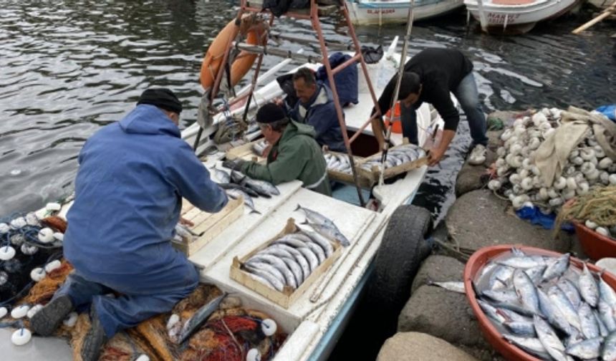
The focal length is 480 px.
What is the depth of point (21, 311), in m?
4.410
